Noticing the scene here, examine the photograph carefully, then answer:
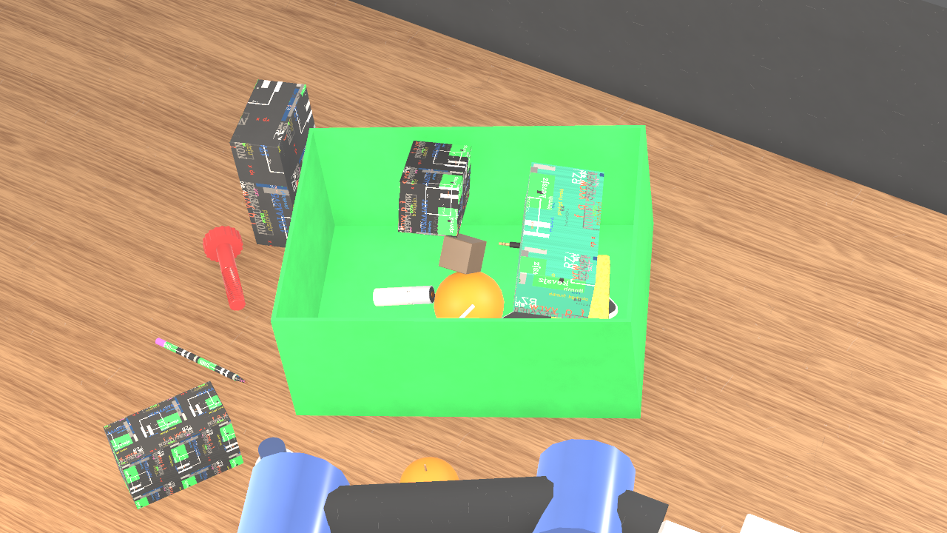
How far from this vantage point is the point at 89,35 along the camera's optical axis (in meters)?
3.262

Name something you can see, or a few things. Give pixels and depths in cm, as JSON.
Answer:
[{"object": "cube", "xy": [462, 254], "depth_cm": 275.6}]

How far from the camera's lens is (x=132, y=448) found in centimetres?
266.8

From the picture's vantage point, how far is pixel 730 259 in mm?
2864

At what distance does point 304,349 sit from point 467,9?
25.07 inches

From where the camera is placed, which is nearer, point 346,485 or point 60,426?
point 346,485

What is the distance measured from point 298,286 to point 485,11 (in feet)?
1.749

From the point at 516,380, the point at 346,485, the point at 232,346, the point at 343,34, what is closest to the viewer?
the point at 346,485

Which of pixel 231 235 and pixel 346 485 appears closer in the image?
pixel 346 485

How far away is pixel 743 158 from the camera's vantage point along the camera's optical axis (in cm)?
297.1

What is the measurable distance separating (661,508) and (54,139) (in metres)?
1.320

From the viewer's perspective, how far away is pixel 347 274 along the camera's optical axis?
2.914m

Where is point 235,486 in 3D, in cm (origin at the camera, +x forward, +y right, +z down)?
(272.1, -27.0, 25.0)

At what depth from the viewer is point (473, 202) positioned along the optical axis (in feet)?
9.557

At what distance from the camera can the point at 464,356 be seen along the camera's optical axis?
2.668m

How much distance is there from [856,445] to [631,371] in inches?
10.36

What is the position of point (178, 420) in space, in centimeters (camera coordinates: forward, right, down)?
(268.8, -33.1, 17.2)

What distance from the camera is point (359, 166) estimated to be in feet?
9.464
